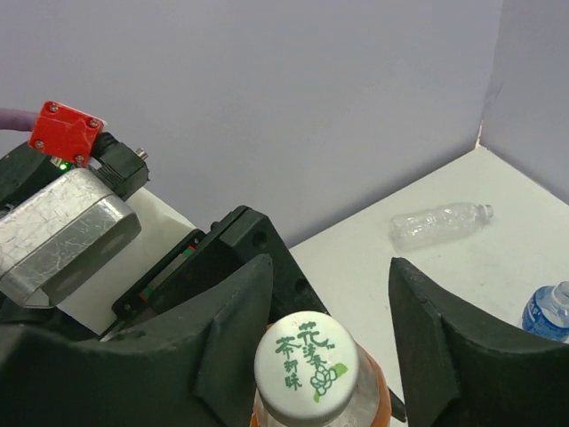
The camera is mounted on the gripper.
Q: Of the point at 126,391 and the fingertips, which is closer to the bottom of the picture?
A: the point at 126,391
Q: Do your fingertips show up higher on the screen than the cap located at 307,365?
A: yes
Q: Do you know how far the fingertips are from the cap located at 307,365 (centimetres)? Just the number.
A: 5.1
